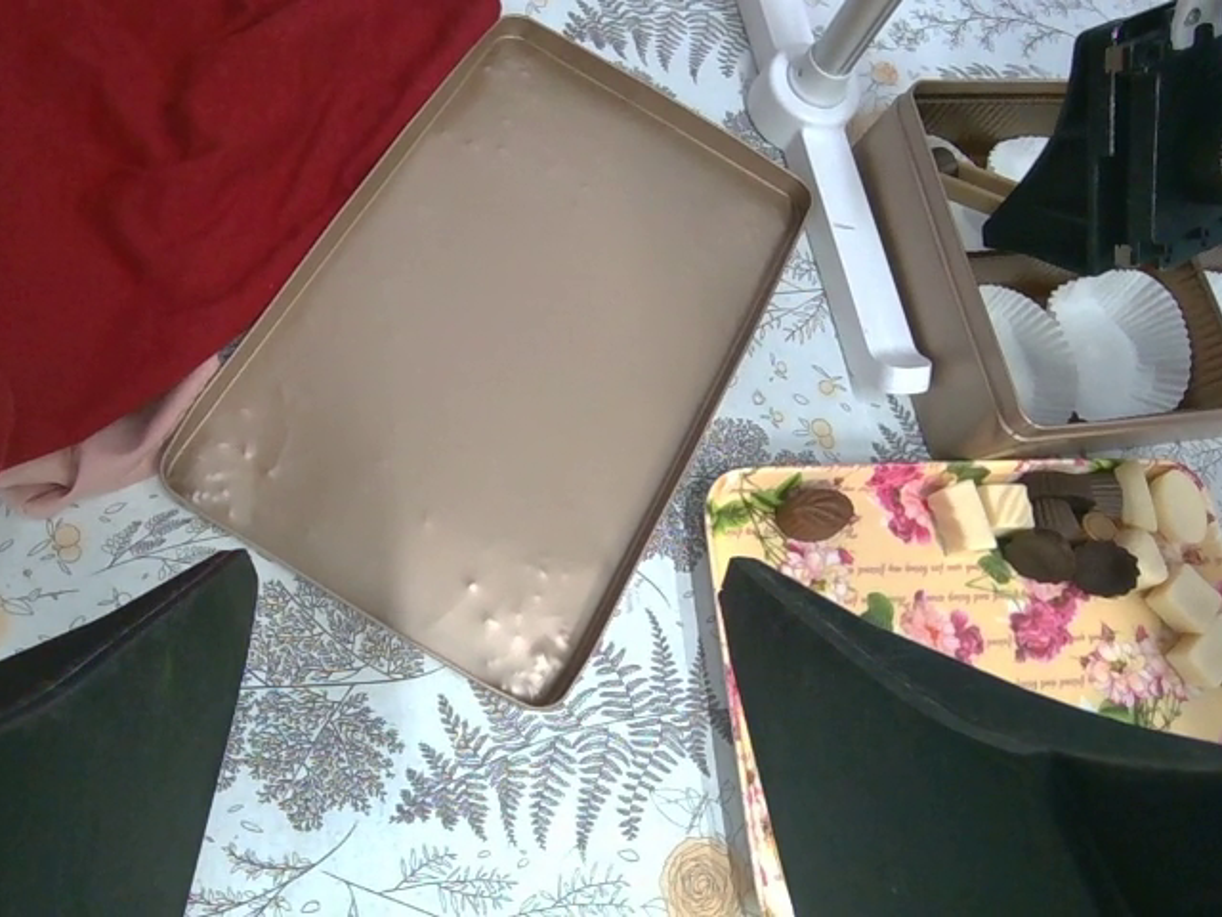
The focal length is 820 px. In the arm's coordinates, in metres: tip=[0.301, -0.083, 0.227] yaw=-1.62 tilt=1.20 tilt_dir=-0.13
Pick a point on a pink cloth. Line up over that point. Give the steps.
Pink cloth: pixel (98, 467)
Spot straight below the gripper: (404, 668)
Error right in the picture ~ -0.126 m
Error up in the picture ~ 0.073 m
Picture right, in the arm's axes = (cos(yaw), sin(yaw)) = (cos(-1.62), sin(-1.62)) = (-0.049, -0.999)
Picture up, in the arm's axes = (-sin(yaw), cos(yaw)) = (0.999, -0.049)
Move = error right * picture right + error up * picture up = -0.126 * (-0.049, -0.999) + 0.073 * (0.999, -0.049) = (0.079, 0.122) m
Target = tip + move = (0.301, -0.083) + (0.079, 0.122) = (0.380, 0.039) m
Distance to move = sqrt(0.079**2 + 0.122**2) = 0.145 m
Lined up before the move (within 0.02 m)? 0.145 >= 0.02, so no
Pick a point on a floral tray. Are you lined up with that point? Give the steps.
Floral tray: pixel (1070, 644)
Spot straight below the gripper: (404, 668)
Error right in the picture ~ 0.334 m
Error up in the picture ~ 0.014 m
Picture right, in the arm's axes = (cos(yaw), sin(yaw)) = (cos(-1.62), sin(-1.62)) = (-0.049, -0.999)
Picture up, in the arm's axes = (-sin(yaw), cos(yaw)) = (0.999, -0.049)
Move = error right * picture right + error up * picture up = 0.334 * (-0.049, -0.999) + 0.014 * (0.999, -0.049) = (-0.002, -0.334) m
Target = tip + move = (0.301, -0.083) + (-0.002, -0.334) = (0.299, -0.417) m
Distance to move = sqrt((-0.002)**2 + (-0.334)**2) = 0.334 m
Lined up (within 0.02 m)? 0.334 >= 0.02, so no
